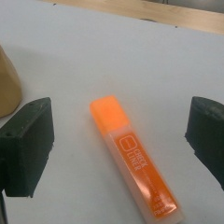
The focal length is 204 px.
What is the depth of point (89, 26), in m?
0.295
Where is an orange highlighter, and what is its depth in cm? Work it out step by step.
Location: (132, 154)
Opposite edges: (120, 169), (147, 155)
Span in the image = sqrt((147 - 120)^2 + (169 - 155)^2) = 30 px
Physical span ≈ 2.3 cm
Depth = focal length * physical span / span in the image = 204 * 2.3 / 30 = 15.6 cm
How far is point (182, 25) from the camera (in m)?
0.326
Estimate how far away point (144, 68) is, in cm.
23.7
